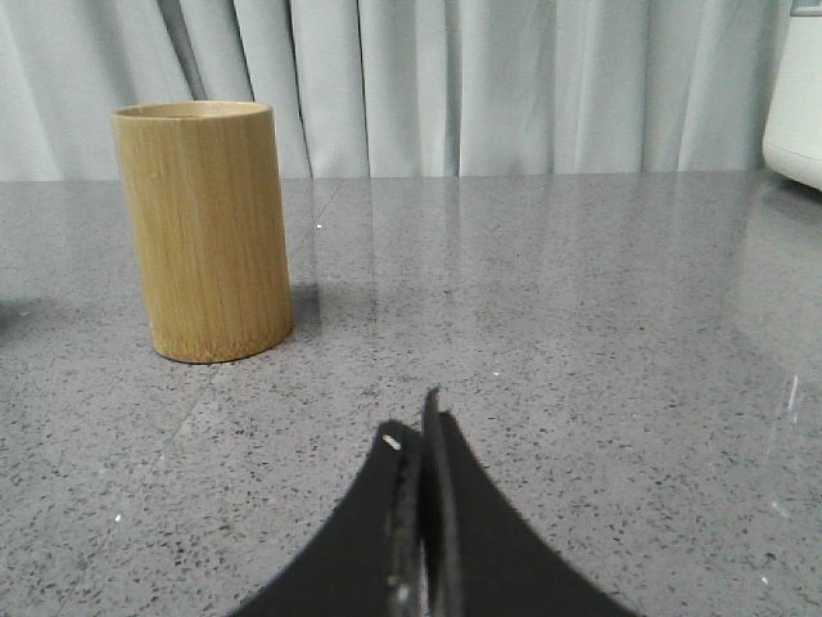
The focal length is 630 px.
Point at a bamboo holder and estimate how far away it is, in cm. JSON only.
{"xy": [198, 160], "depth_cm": 30.5}
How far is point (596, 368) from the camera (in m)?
0.330
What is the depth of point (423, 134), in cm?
75.1
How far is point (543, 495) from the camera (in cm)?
24.2
